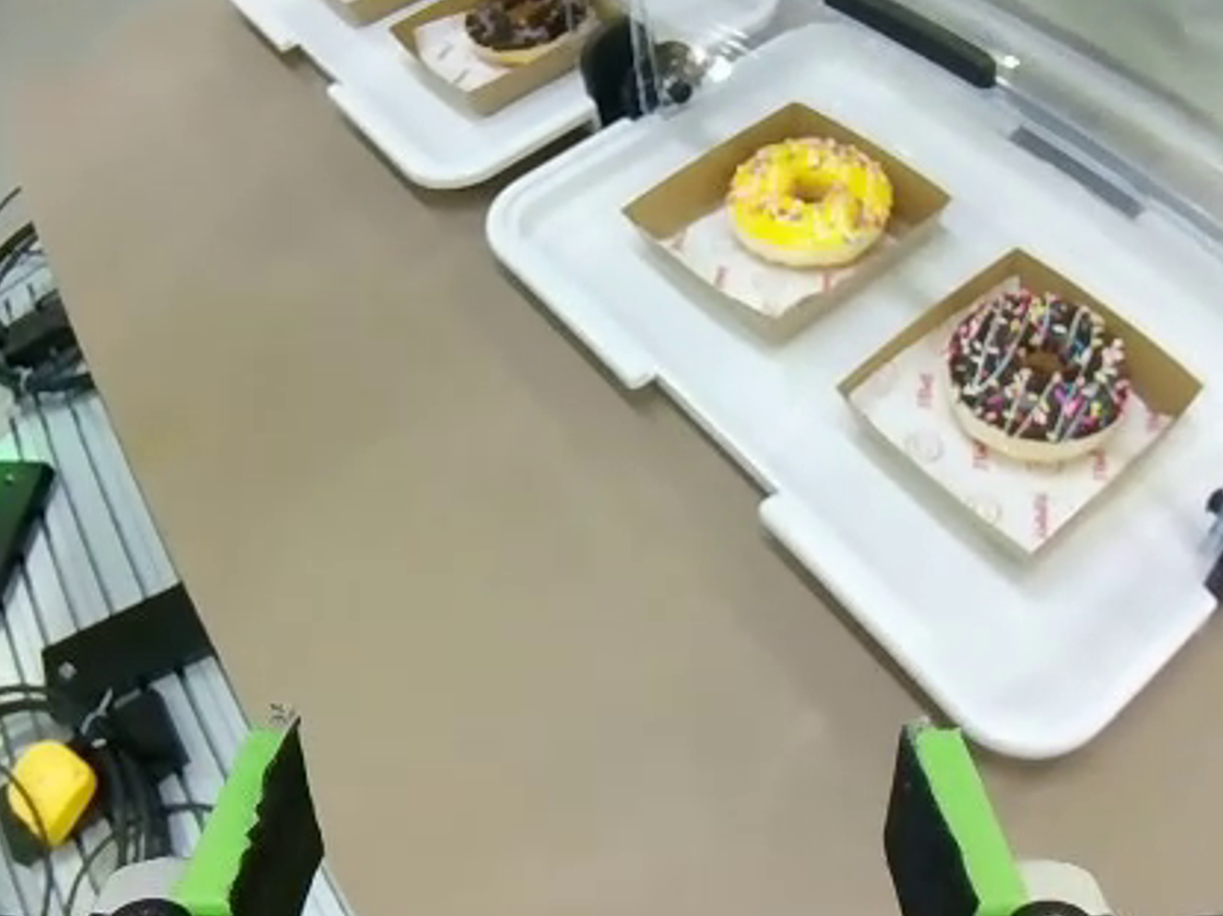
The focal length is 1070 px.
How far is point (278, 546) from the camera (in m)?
0.566
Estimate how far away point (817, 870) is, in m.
0.413
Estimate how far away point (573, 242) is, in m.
0.633
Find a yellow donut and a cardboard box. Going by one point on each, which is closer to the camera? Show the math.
Yellow donut: at (814, 198), depth ≈ 59.9 cm
Cardboard box: at (1024, 505), depth ≈ 47.7 cm
Depths: 47.7 < 59.9
Closer: cardboard box
